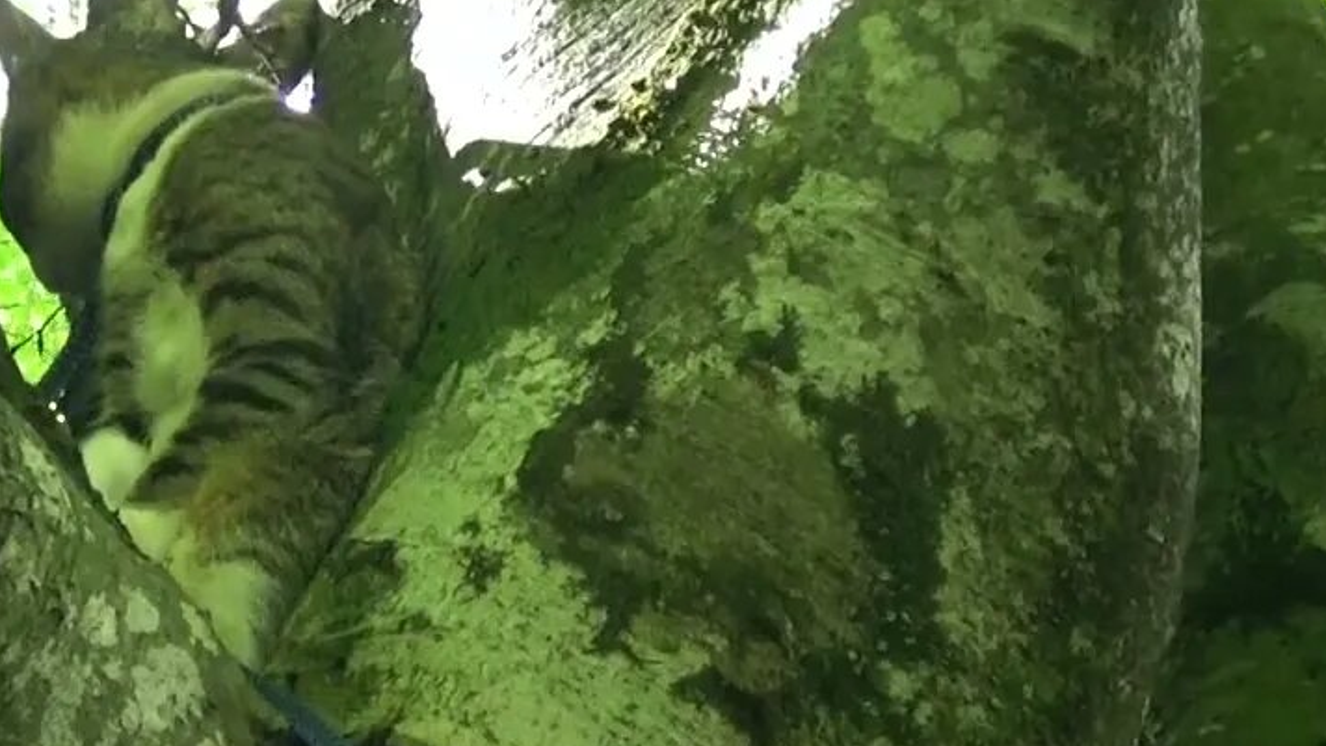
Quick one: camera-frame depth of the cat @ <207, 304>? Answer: 6 feet
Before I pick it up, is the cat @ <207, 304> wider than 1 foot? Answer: no
